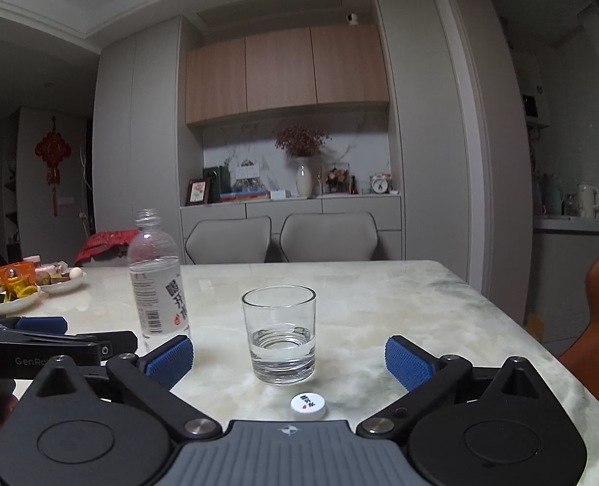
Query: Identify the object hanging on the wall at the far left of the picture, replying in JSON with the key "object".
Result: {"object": "red hanging ornament with a tassel"}
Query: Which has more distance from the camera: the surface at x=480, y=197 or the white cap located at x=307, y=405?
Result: surface at x=480, y=197
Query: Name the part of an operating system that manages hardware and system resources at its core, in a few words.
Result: The kernel
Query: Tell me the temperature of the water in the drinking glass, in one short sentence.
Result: I can't tell the water's temperature from the photo.
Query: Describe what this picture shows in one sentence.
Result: A gripper with blue-padded fingers faces a pale marbled table holding a glass of water, a plastic bottle and a small white cap, with grey chairs and cabinets behind.
